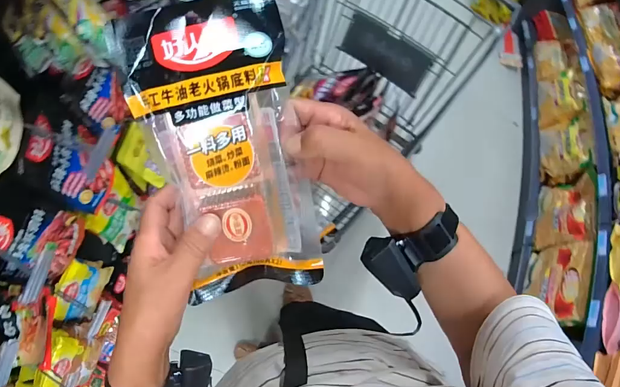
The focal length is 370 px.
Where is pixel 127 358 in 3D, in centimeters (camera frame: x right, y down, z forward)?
(-14.4, 13.6, 25.6)

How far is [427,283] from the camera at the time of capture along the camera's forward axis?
0.356m

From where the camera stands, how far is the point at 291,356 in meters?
0.393

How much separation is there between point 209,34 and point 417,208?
22.9 cm

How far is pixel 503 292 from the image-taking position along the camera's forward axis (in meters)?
0.334

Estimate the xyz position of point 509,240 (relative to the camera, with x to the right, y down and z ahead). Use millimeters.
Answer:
(1130, 224, 1839)

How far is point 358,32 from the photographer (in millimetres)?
1058

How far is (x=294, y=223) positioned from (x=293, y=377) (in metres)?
0.166

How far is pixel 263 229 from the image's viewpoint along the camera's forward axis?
0.311m

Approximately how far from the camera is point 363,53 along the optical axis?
1097mm

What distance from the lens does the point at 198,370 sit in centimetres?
31.2

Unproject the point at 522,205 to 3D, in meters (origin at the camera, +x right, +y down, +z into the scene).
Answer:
(1.056, 0.029, 1.602)

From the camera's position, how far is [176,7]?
0.852 feet

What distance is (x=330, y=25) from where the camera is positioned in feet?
3.589
